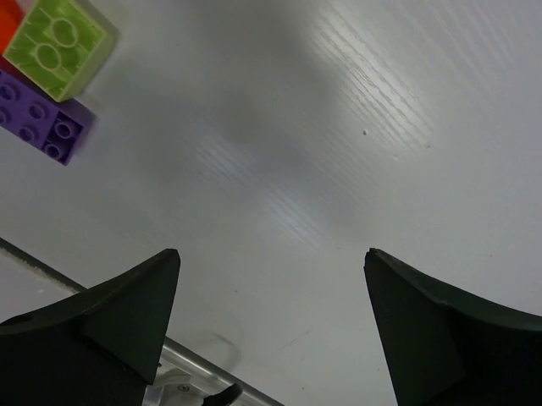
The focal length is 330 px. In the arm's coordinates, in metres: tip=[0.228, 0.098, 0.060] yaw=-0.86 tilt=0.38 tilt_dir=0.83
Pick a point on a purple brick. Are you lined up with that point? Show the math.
Purple brick: pixel (53, 127)
Spot straight below the gripper: (277, 184)
Error right in the picture ≈ -0.126 m
Error up in the picture ≈ 0.042 m
Picture right, in the arm's axes = (cos(yaw), sin(yaw)) = (cos(-0.86), sin(-0.86)) = (0.652, -0.758)
Picture up, in the arm's axes = (-sin(yaw), cos(yaw)) = (0.758, 0.652)
Move = error right × picture right + error up × picture up = -0.126 × (0.652, -0.758) + 0.042 × (0.758, 0.652) = (-0.050, 0.123) m
Goal = tip + move = (0.228, 0.098) + (-0.050, 0.123) = (0.178, 0.221) m
Distance to move = √((-0.050)² + 0.123²) = 0.133 m
Lined up (within 0.02 m)? 0.133 ≥ 0.02, so no
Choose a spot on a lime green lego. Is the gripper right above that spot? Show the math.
Lime green lego: pixel (63, 41)
Spot straight below the gripper: (277, 184)
Error right in the picture ≈ -0.105 m
Error up in the picture ≈ 0.085 m
Picture right, in the arm's axes = (cos(yaw), sin(yaw)) = (cos(-0.86), sin(-0.86)) = (0.652, -0.758)
Picture up, in the arm's axes = (-sin(yaw), cos(yaw)) = (0.758, 0.652)
Move = error right × picture right + error up × picture up = -0.105 × (0.652, -0.758) + 0.085 × (0.758, 0.652) = (-0.004, 0.135) m
Goal = tip + move = (0.228, 0.098) + (-0.004, 0.135) = (0.224, 0.233) m
Distance to move = √((-0.004)² + 0.135²) = 0.135 m
Lined up (within 0.02 m)? 0.135 ≥ 0.02, so no
